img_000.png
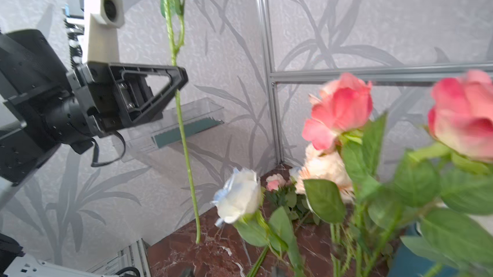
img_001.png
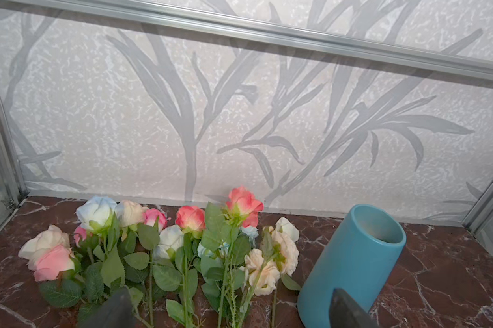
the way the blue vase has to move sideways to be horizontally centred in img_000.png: left.
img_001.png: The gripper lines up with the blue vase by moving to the right.
